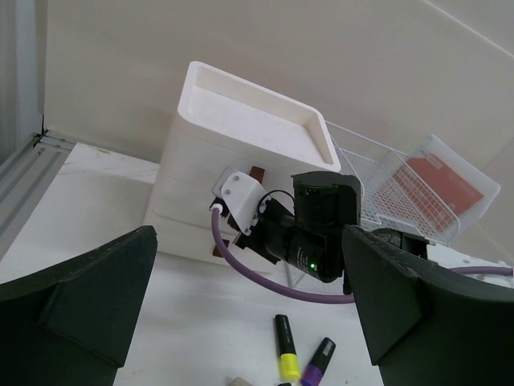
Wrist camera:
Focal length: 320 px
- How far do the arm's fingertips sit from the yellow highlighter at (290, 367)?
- 0.40 m
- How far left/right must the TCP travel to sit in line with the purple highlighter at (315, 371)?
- 0.09 m right
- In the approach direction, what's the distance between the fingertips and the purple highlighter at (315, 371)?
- 0.01 m
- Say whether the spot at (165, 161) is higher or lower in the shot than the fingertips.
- higher
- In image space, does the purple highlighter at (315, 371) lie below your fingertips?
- yes
